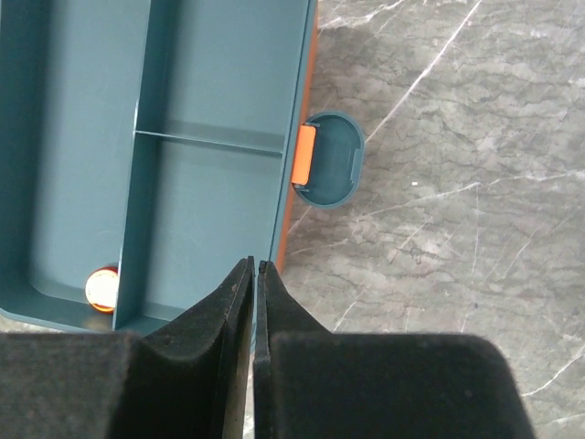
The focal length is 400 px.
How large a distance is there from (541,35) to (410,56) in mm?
91

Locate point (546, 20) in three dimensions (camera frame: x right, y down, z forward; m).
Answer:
(0.180, -0.142, 0.290)

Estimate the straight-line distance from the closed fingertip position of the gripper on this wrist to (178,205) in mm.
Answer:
87

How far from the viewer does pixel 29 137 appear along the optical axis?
8.34 inches

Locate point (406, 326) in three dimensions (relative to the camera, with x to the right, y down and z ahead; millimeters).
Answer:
(90, 85, 319)

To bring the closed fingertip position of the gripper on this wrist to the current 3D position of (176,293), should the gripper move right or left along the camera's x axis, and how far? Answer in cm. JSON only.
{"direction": "left", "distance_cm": 5.2}

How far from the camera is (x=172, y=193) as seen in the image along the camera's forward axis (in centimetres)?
21.5

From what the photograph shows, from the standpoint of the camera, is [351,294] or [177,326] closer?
[177,326]

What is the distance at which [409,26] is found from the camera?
11.65 inches

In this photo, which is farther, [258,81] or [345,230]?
[345,230]

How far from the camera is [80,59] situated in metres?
0.210

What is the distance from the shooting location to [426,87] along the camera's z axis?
300 mm

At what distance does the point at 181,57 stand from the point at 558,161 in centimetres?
27.4

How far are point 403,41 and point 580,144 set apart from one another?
5.86 inches

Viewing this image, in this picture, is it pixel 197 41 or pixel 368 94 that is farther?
pixel 368 94

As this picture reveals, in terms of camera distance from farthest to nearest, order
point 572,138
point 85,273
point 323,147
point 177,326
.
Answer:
point 572,138 → point 85,273 → point 323,147 → point 177,326

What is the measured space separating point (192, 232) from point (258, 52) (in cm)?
10.2

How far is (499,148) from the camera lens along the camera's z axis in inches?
11.84

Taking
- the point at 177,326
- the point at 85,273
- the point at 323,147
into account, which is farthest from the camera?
the point at 85,273

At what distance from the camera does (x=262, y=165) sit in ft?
0.687

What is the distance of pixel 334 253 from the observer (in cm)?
31.7

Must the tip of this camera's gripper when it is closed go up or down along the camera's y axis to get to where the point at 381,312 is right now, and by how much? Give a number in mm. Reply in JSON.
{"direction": "down", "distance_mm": 56}

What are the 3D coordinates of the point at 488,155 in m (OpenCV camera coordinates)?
(0.145, -0.048, 0.302)

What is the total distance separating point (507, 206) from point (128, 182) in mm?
267

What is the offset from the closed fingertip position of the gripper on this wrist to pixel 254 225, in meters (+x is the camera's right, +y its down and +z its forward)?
(-0.007, -0.015, 0.066)

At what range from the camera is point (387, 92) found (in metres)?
0.302

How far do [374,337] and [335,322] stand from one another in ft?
0.982
